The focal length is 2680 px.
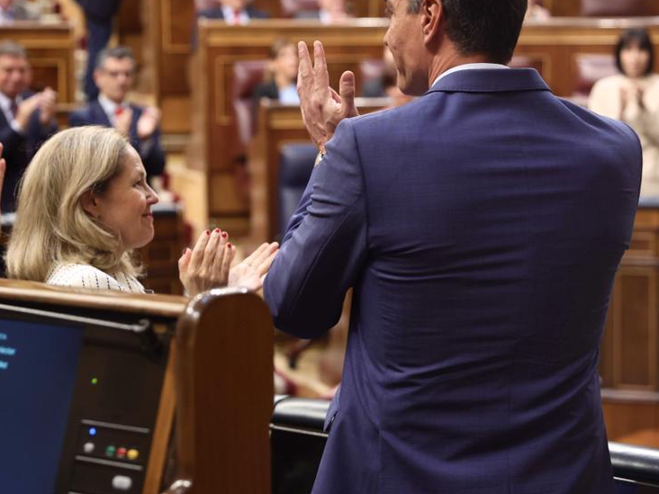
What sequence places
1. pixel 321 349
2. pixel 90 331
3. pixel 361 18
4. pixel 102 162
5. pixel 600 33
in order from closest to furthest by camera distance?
pixel 90 331, pixel 102 162, pixel 321 349, pixel 600 33, pixel 361 18

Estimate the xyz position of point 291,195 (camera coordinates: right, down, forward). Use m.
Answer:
(-0.17, -0.23, 12.21)

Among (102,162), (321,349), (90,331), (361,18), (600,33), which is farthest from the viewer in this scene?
(361,18)

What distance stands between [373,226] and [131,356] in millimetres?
303

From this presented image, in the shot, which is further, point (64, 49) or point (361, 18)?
point (361, 18)

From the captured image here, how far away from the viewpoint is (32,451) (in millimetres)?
2943

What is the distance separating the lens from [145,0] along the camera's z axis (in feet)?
65.6

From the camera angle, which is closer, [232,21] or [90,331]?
[90,331]

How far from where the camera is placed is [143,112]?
39.0ft

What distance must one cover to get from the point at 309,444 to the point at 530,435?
1.49 meters

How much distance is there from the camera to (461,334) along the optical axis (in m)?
2.95

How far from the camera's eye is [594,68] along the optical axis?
1440cm

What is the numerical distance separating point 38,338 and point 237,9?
12988 millimetres

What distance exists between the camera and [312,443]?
4.46 m

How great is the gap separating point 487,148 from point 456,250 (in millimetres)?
127

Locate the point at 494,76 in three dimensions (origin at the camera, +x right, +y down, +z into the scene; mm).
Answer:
(187, -194, 3041)

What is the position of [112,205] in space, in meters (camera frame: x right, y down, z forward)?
(-0.34, -0.06, 4.17)

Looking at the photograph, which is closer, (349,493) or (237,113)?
(349,493)

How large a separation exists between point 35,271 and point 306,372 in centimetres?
747

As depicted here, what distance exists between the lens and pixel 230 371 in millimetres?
2824

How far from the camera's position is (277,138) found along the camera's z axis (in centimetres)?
1273

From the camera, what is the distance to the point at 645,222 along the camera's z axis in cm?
1008

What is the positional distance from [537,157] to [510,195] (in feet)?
0.23
